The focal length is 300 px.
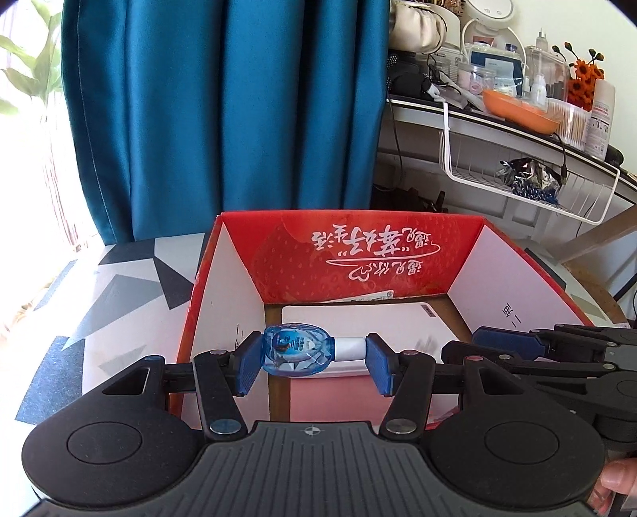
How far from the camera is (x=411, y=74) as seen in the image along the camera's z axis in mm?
347

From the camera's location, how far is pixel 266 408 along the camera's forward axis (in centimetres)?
22.0

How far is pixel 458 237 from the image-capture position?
320 millimetres

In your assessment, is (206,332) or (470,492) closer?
(470,492)

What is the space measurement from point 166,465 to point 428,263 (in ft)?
1.104

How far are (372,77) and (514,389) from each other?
1.283 ft

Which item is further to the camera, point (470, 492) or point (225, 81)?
point (225, 81)

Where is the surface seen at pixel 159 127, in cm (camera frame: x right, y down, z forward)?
(-19.8, -18.1, 31.3)

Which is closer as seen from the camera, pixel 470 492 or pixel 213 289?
pixel 470 492

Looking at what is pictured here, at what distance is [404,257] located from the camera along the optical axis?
323 mm

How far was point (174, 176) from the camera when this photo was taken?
380mm

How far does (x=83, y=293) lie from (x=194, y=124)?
11.55 inches

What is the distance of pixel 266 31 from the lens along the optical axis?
263mm

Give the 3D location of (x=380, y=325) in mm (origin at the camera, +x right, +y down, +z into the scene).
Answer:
(70, 60, 303)

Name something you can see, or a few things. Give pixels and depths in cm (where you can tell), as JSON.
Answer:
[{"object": "cluttered shelf", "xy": [518, 119], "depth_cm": 33.1}, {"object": "open red cardboard box", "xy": [358, 255], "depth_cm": 31.5}, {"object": "blue curtain", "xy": [223, 111], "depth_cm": 34.0}, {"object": "white cap", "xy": [350, 348], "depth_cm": 14.3}, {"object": "white wire basket", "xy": [530, 183]}]

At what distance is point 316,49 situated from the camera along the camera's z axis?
1.015 feet

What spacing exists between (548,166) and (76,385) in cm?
79.0

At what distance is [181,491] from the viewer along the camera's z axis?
0.124ft
